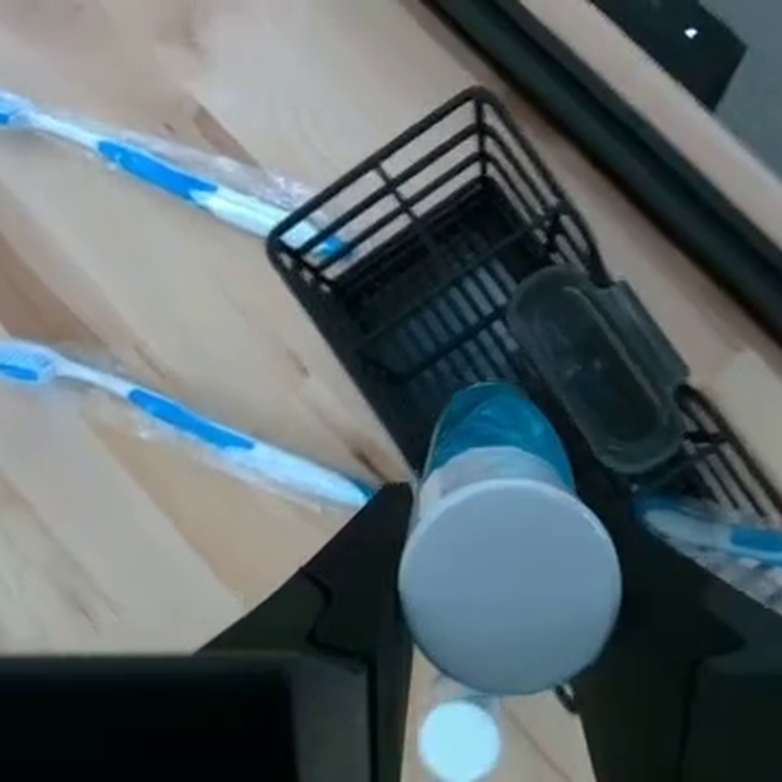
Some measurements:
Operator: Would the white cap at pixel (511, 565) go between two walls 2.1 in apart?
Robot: Yes.
